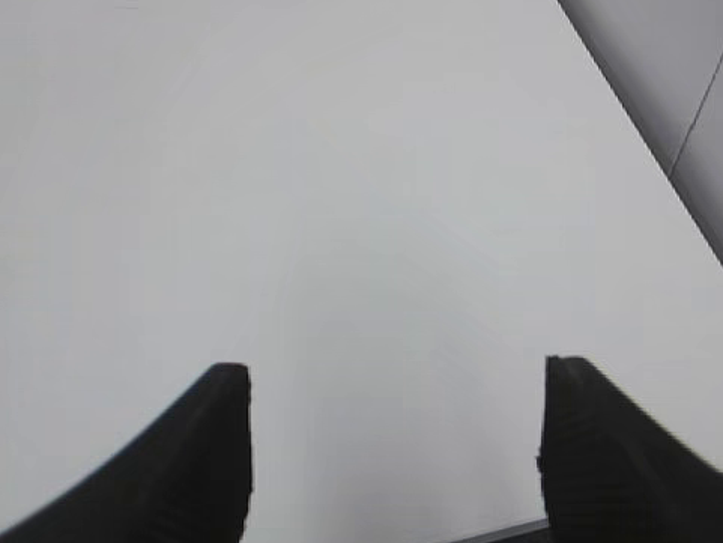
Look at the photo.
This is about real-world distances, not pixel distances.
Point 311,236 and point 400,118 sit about 11.2 cm from each other.
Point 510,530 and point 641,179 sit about 23.2 cm from each other.
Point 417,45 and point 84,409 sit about 32.7 cm from each other.
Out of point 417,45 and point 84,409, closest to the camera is point 84,409.
